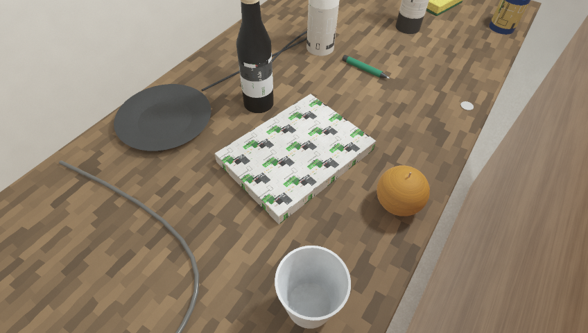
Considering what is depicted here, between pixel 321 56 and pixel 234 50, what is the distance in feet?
0.654

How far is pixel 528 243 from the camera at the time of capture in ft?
1.677

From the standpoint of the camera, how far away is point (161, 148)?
642mm

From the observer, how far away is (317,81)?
78.1 cm

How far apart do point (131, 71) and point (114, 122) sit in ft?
1.509

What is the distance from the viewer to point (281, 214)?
1.812 ft

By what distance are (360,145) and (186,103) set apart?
1.151 feet

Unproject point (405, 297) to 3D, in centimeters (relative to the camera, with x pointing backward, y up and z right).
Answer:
(-129.4, -46.0, 39.4)

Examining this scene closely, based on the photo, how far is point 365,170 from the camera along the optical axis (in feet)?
2.089

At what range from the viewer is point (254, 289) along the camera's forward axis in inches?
19.97

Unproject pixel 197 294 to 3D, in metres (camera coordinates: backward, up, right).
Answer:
(-0.499, -0.174, -0.130)

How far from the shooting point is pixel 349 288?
1.384 ft

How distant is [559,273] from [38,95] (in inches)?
41.22

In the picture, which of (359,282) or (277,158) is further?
(277,158)

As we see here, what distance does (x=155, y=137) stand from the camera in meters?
0.672

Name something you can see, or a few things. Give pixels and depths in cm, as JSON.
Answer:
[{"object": "marker", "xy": [364, 66], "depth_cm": 79.4}, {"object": "plate", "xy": [162, 117], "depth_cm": 70.4}, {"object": "box", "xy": [294, 156], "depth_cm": 62.1}, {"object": "cup", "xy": [312, 285], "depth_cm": 50.8}]

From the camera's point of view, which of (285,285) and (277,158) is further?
(277,158)
